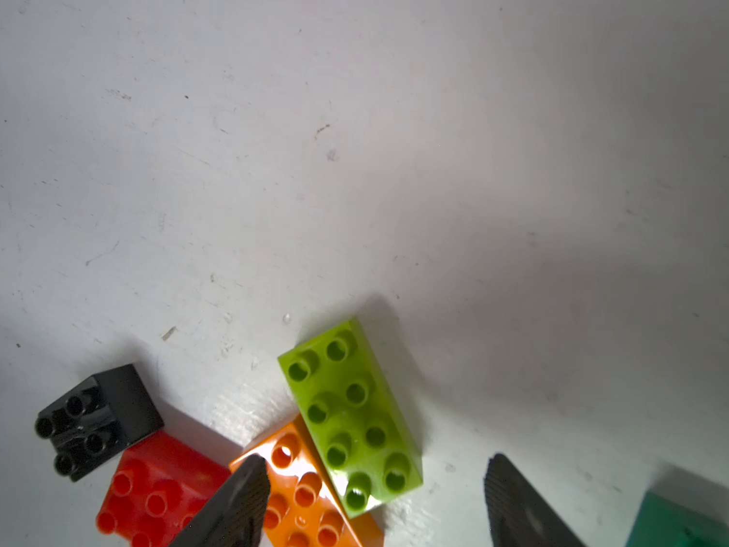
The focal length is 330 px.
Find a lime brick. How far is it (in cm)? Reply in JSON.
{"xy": [348, 416], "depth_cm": 12.3}
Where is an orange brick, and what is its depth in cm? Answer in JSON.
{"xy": [312, 506], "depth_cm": 12.2}
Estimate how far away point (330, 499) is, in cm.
12.3
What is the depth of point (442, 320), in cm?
13.7
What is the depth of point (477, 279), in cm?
13.5
